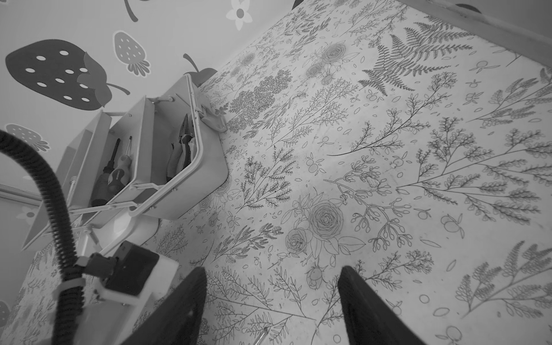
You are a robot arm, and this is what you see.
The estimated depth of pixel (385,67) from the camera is 0.268 meters.
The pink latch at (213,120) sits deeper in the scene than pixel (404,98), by 0.146 meters.
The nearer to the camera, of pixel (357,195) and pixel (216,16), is pixel (357,195).
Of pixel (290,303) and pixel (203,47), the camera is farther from pixel (203,47).
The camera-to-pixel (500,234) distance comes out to 0.151 meters.
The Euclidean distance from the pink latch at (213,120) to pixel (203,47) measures 0.257 meters.
